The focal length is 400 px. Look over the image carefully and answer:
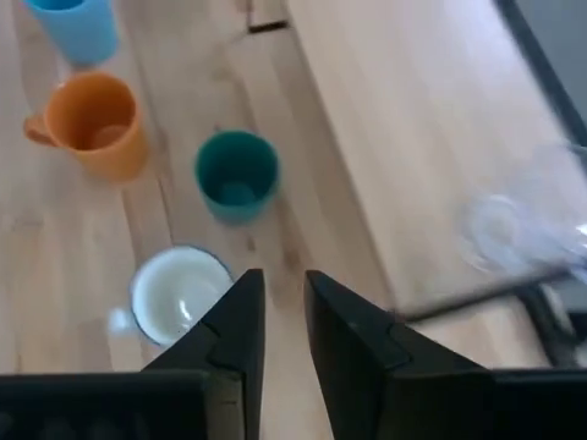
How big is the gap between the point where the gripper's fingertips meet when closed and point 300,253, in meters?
0.343

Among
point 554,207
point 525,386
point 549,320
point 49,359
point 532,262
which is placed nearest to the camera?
point 525,386

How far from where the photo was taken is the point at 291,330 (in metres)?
0.428

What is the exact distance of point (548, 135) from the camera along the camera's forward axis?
36.5 centimetres

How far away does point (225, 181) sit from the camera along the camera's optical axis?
17.80 inches

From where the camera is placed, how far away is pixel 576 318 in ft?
1.546

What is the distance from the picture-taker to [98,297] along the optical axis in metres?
0.404

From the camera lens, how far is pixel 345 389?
80 millimetres

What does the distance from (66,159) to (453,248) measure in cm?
41.3

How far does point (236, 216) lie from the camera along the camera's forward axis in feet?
1.240

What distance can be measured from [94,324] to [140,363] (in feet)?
0.205

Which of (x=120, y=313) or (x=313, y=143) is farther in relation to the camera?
(x=313, y=143)

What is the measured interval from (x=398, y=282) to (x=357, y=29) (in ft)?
0.752

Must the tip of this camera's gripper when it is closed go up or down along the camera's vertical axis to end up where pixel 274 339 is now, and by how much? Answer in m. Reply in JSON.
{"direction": "down", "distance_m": 0.108}

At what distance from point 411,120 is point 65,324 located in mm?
389

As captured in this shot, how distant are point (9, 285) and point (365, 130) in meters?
0.390

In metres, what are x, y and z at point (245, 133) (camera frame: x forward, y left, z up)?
(0.370, 0.046, 0.081)

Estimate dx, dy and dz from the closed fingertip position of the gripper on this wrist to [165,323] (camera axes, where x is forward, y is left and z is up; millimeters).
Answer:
(204, 103, -66)

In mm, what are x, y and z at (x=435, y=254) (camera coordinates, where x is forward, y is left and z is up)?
(319, -109, -27)

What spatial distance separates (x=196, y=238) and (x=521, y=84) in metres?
0.349

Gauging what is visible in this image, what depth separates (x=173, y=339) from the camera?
12.22 inches

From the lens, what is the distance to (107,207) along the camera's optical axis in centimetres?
43.0

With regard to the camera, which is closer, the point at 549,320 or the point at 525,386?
the point at 525,386

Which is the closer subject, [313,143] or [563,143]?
[563,143]

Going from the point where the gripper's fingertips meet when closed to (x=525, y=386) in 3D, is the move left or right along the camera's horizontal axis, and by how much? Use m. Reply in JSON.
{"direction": "right", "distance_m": 0.021}

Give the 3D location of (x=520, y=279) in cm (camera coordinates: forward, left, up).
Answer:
(29.4, -15.8, -4.1)

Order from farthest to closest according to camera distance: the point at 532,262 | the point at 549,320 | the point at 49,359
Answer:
the point at 549,320, the point at 49,359, the point at 532,262
